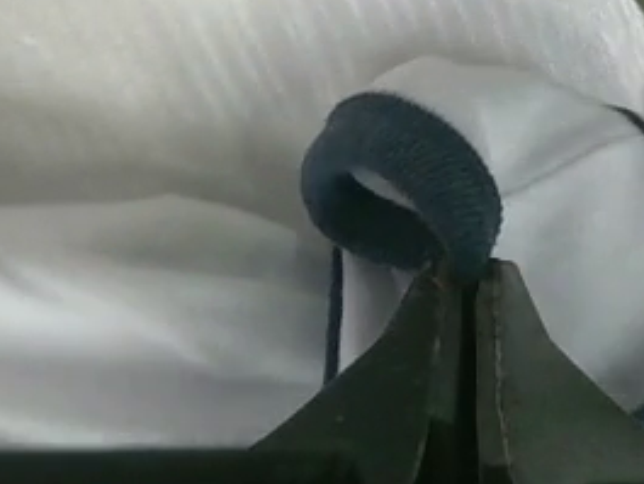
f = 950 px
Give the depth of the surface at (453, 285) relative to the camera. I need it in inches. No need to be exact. 5 in
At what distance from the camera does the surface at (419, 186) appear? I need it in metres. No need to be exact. 0.15 m
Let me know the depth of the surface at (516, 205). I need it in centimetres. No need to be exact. 16 cm
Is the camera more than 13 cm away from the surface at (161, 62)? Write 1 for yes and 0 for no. 1
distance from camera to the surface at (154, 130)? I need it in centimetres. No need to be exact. 20 cm
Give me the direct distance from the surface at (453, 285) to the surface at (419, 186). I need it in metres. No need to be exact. 0.02 m
